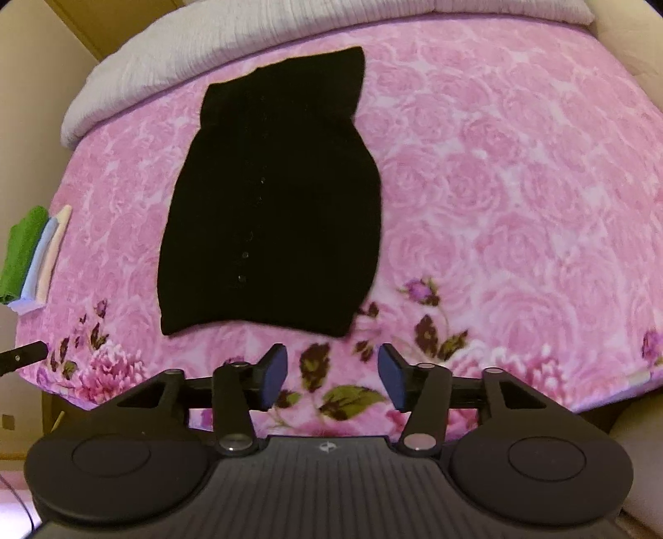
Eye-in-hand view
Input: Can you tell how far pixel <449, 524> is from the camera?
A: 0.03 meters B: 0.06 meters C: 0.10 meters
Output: A
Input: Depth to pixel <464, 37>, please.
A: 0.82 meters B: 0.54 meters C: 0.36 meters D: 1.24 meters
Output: B
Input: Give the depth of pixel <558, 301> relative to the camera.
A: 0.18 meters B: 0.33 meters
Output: B
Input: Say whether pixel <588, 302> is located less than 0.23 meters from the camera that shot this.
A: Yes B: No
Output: B
